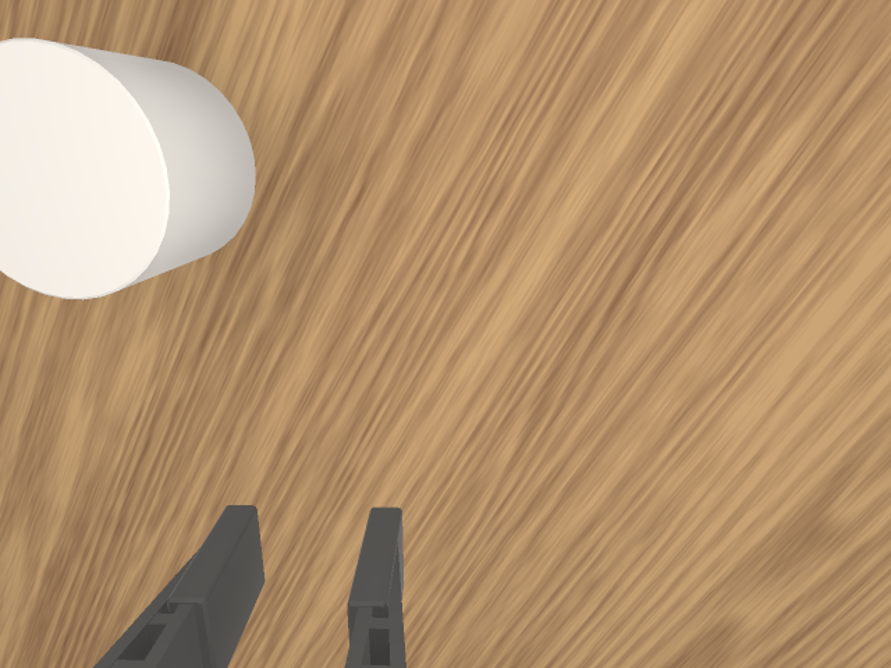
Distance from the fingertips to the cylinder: 82 millimeters.
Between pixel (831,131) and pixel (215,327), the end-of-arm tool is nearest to pixel (215,327).
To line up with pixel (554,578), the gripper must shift right.
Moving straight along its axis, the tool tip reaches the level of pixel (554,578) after 50 millimeters.
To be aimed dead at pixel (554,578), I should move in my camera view down.
